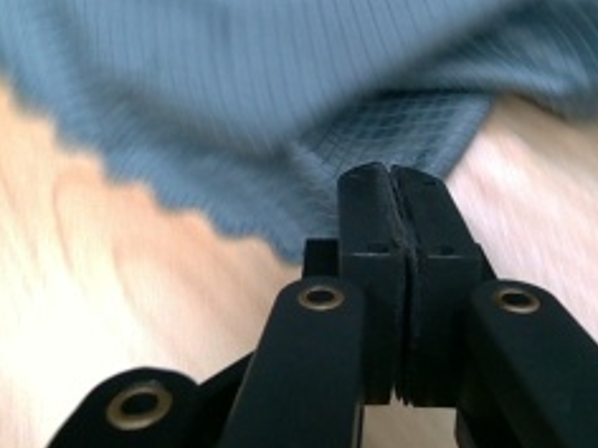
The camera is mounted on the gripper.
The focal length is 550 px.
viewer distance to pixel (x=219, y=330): 0.11 m
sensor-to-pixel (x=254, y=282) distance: 0.11 m
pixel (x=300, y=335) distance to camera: 0.06 m
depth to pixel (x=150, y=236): 0.12 m
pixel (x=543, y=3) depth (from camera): 0.10 m
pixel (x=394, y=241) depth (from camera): 0.08 m
